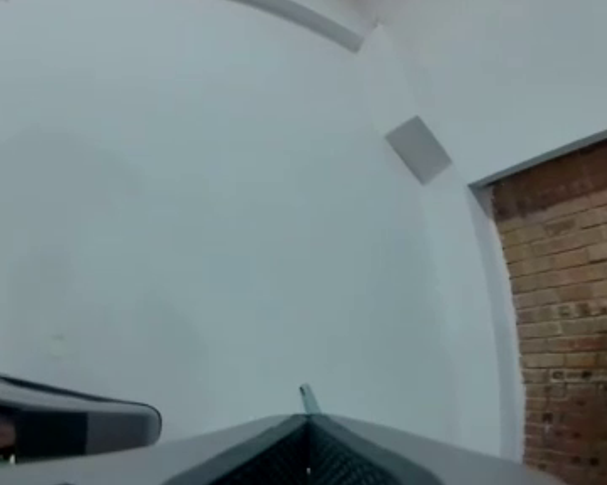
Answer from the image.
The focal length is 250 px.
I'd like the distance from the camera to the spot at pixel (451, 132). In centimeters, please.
81.9cm

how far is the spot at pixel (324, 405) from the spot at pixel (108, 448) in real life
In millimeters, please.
474mm

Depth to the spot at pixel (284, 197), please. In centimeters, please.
56.8cm

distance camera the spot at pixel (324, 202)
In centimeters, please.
62.8cm

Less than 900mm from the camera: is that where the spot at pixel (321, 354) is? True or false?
true

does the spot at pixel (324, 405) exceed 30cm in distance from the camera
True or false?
true

